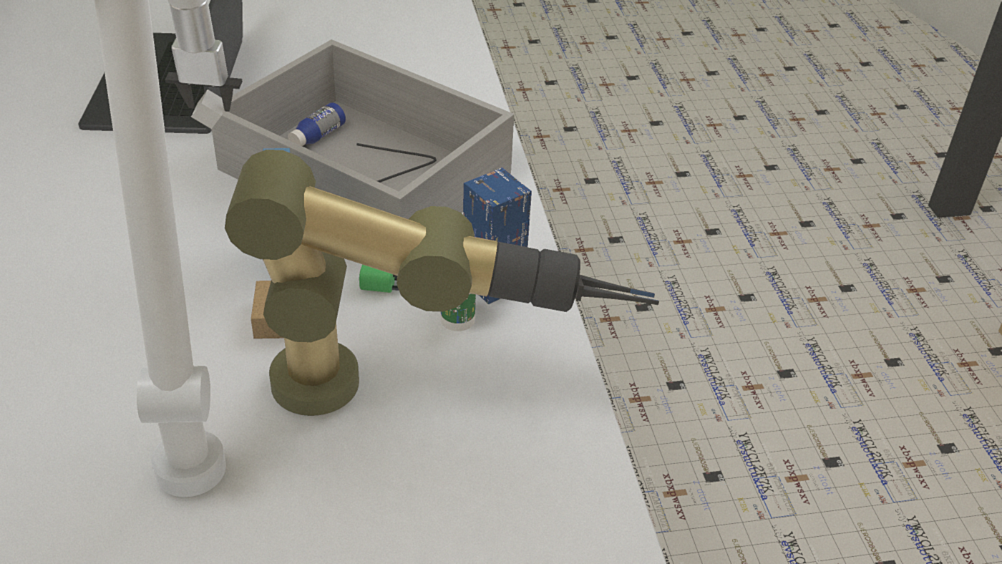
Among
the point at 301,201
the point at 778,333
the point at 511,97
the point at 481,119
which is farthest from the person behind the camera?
the point at 511,97

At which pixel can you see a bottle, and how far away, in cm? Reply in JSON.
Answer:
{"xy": [318, 124], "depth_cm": 194.4}

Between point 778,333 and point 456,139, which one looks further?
point 778,333

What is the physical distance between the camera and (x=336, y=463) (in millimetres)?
1428

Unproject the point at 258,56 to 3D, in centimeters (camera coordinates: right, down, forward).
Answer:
(-47.5, -44.2, 219.4)

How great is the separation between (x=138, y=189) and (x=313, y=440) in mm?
438

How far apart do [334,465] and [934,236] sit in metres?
2.21

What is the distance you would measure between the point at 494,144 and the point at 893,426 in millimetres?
1275

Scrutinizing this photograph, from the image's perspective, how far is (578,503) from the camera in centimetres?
139.5

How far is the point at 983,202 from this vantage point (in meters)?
3.22

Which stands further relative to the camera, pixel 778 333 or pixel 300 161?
pixel 778 333

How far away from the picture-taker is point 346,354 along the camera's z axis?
1528 mm

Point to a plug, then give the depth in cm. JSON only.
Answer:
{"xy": [376, 280], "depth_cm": 165.8}

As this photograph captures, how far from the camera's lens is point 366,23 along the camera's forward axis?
2.31 m

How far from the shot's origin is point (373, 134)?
78.68 inches

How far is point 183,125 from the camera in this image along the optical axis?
1979mm

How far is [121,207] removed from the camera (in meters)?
1.81

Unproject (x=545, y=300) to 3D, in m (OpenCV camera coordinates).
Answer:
(0.055, 0.023, 1.380)

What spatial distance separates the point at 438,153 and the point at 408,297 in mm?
636
